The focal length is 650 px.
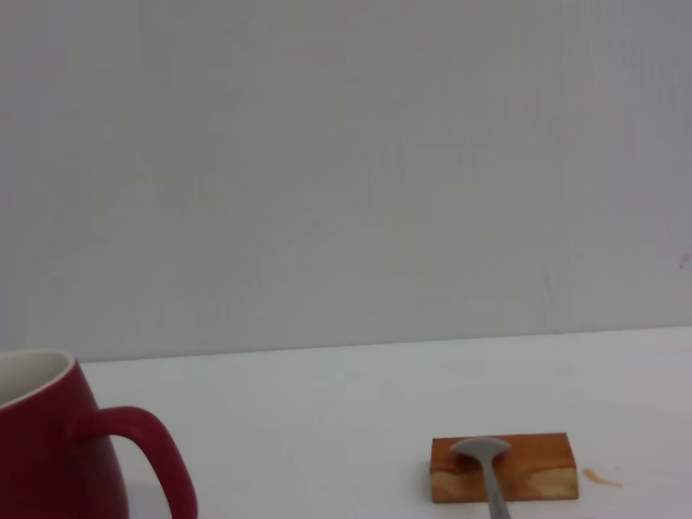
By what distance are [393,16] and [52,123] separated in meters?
0.256

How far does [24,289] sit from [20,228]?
0.050m

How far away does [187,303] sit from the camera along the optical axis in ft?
1.667

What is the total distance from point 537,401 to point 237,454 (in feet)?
0.560

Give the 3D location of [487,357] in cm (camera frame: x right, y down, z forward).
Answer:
(9.1, 6.5, 44.4)

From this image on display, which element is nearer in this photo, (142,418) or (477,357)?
(142,418)

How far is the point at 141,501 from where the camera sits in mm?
327

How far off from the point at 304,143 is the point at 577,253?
0.203 m

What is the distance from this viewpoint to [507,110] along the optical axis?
0.431 m

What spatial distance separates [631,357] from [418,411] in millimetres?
146

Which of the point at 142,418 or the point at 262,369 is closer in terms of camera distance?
the point at 142,418

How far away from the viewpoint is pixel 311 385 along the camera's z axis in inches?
17.19

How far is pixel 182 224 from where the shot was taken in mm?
488

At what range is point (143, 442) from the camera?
0.244m

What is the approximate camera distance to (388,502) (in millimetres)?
298

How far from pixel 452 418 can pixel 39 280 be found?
0.347 meters

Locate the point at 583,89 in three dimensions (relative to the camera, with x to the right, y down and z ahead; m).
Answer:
(0.147, -0.110, 0.421)

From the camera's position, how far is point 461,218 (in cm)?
45.7

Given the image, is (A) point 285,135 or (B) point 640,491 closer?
(B) point 640,491

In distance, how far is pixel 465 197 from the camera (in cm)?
45.2

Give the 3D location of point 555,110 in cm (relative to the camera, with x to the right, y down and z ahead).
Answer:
(13.1, -9.7, 42.7)
